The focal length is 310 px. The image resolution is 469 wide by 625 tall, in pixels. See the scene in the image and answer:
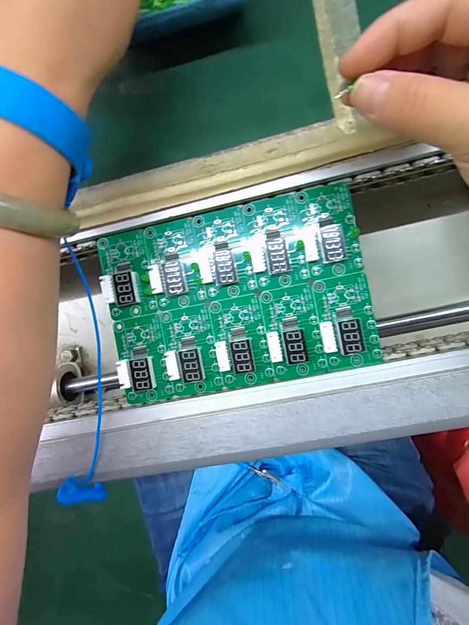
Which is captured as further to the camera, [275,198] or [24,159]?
[275,198]

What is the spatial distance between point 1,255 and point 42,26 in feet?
0.313

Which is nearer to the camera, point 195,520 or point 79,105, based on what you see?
point 79,105

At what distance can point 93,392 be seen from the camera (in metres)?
0.338

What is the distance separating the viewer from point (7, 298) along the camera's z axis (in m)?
0.139

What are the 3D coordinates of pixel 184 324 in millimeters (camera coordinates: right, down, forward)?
(-36, 9, 224)

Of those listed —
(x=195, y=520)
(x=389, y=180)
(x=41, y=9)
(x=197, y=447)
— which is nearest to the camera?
(x=41, y=9)

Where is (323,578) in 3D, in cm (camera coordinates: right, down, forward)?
(5.5, 16.3, 19.0)

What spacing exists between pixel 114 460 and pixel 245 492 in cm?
18.7

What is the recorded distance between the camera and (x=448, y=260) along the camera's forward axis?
309 millimetres

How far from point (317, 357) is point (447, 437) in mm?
479

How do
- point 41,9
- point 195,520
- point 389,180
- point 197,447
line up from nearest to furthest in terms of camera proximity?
point 41,9 → point 197,447 → point 389,180 → point 195,520

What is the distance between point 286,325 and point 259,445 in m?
0.082

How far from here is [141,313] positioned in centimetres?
22.8

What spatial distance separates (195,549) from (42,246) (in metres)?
0.338

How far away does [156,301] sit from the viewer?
0.738ft

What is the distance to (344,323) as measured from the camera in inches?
8.06

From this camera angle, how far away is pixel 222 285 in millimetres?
220

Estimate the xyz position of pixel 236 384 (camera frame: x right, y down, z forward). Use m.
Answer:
(0.002, 0.051, 0.220)

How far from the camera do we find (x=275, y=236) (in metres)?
0.216

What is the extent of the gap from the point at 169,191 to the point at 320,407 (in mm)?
175

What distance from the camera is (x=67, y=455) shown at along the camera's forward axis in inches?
8.99

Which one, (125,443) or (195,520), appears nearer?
(125,443)
